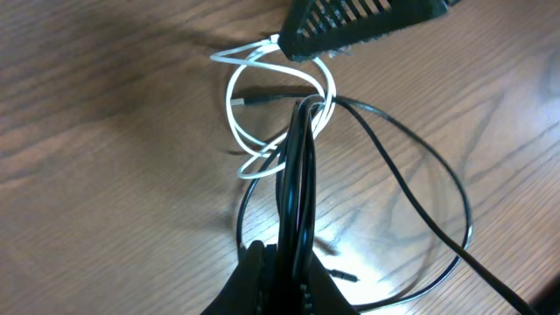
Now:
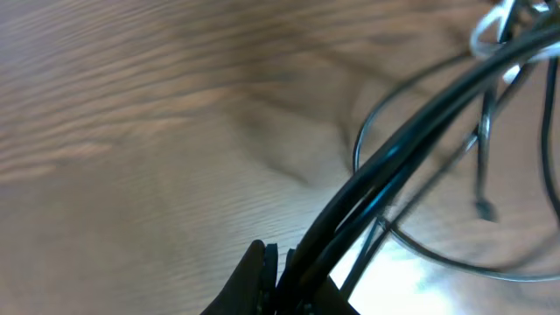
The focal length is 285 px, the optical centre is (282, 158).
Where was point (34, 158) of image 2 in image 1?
out of view
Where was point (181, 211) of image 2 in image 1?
[51, 281]
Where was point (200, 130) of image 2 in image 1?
[49, 186]
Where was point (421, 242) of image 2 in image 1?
hidden
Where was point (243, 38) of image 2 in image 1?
[72, 77]
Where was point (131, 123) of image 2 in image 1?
out of view
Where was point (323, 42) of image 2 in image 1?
[159, 64]
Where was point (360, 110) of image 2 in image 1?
[216, 121]
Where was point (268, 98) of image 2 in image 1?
[118, 132]
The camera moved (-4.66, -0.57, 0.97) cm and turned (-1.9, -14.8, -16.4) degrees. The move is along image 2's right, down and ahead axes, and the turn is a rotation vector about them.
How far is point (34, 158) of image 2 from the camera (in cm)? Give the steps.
Match in image 1: out of view, so can't triangulate
Depth by eye ≈ 26.3 cm
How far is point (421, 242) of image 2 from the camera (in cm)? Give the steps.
Match in image 1: hidden, so can't triangulate
Depth by eye ≈ 23.6 cm
